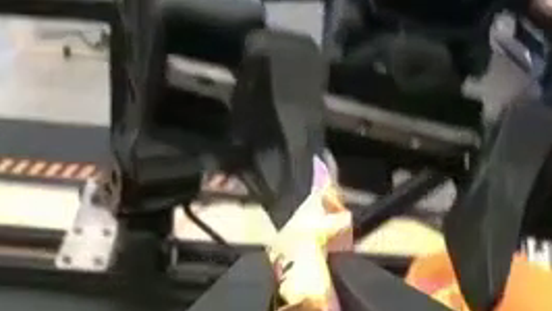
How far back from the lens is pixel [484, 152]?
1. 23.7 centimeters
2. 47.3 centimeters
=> 1. 23.7 centimeters
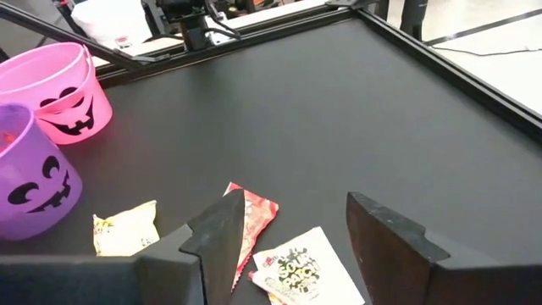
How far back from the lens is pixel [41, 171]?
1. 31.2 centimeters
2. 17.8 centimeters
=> 1. 31.2 centimeters
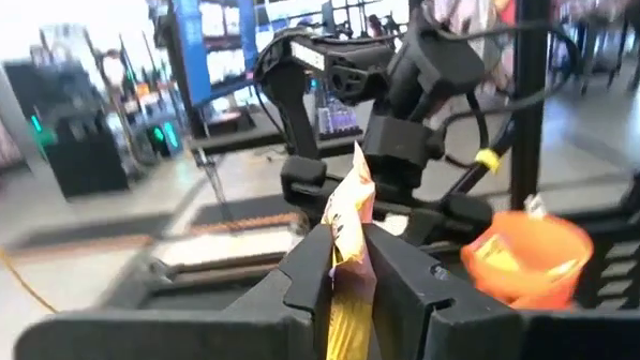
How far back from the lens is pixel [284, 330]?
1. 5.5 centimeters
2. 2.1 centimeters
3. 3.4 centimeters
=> 3. 3.4 centimeters
